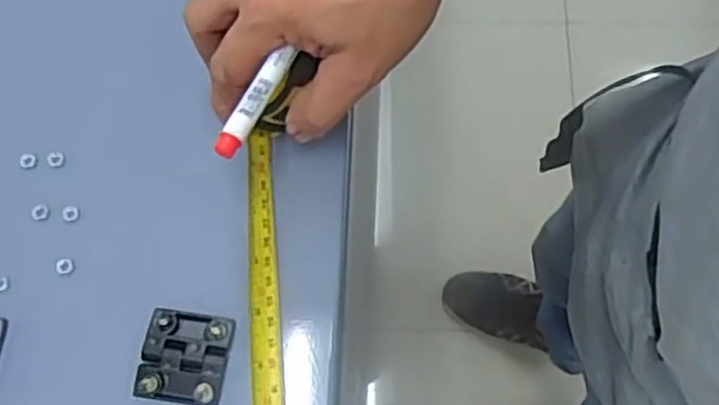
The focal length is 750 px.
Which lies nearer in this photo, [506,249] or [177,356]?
[177,356]

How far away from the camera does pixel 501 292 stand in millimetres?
1207

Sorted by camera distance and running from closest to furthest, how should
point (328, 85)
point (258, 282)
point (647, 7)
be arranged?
point (328, 85), point (258, 282), point (647, 7)

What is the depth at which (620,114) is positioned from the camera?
20.94 inches

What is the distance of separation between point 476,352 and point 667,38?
740 millimetres

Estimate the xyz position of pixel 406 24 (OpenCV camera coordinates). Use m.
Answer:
(0.021, -0.078, 0.323)

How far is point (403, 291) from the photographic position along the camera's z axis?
125.5 centimetres

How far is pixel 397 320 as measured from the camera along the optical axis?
1.25 meters

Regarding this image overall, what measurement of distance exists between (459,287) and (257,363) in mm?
878

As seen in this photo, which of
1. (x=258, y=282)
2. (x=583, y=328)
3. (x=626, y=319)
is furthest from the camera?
(x=583, y=328)

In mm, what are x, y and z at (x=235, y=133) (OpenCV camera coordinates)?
(-53, -30, 323)

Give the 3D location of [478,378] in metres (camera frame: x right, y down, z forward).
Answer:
(0.197, 0.291, 1.248)

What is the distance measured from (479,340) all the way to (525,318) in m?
0.10

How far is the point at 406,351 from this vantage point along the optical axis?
4.084 ft

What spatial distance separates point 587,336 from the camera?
1.729 ft

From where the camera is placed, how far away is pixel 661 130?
0.43 m

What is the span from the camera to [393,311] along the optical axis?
4.088 ft

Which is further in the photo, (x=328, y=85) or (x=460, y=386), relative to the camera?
(x=460, y=386)

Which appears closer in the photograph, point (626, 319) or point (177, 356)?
point (177, 356)

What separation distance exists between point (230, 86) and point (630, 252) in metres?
0.26

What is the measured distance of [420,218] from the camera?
50.50 inches

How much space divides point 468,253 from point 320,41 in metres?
0.99

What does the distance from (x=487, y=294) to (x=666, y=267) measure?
896 millimetres
